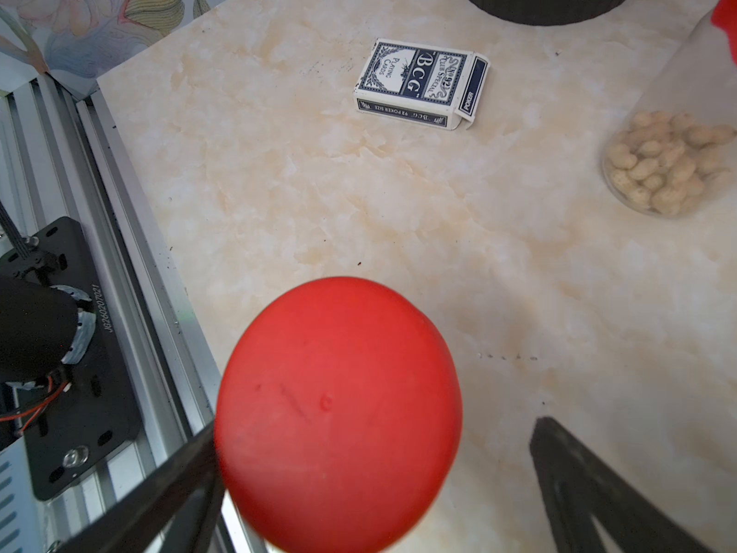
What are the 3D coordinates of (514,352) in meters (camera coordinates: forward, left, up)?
(0.197, -0.094, -0.045)

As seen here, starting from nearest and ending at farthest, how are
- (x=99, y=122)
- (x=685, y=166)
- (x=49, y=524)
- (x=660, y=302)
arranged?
(x=685, y=166) < (x=660, y=302) < (x=49, y=524) < (x=99, y=122)

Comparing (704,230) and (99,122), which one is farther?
(99,122)

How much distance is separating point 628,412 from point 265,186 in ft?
0.977

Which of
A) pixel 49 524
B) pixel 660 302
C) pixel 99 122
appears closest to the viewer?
pixel 660 302

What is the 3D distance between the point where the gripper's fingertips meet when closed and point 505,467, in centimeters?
12.5

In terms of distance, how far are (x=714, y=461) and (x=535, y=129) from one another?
0.746 feet

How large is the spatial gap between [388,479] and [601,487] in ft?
0.154

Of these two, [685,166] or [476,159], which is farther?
[476,159]

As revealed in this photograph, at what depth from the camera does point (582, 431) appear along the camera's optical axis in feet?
0.585

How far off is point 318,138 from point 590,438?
28.6 centimetres

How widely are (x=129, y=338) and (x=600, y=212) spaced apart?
0.364 metres

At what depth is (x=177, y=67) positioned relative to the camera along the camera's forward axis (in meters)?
0.339

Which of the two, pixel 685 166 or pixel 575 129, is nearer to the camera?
pixel 685 166

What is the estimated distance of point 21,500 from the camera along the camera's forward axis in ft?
0.729

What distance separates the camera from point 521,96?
0.256m

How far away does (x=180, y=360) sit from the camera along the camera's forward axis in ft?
0.825

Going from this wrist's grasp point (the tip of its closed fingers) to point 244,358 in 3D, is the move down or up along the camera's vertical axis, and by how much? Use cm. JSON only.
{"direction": "up", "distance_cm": 2.6}

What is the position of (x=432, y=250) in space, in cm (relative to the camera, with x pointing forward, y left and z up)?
(22.7, -4.8, 1.8)

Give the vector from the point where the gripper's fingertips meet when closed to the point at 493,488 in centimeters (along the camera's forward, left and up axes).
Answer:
(8.1, -6.7, -6.6)

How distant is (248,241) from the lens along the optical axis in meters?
0.256

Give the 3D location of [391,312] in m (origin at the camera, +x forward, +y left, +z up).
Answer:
(0.087, -0.007, -0.009)

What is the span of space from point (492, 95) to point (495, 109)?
0.015m

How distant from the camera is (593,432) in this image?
177mm

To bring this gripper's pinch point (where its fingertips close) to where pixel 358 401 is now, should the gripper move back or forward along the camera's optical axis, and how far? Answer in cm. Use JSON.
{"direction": "back", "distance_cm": 1.8}

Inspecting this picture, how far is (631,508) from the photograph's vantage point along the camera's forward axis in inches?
2.39

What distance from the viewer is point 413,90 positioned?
254 millimetres
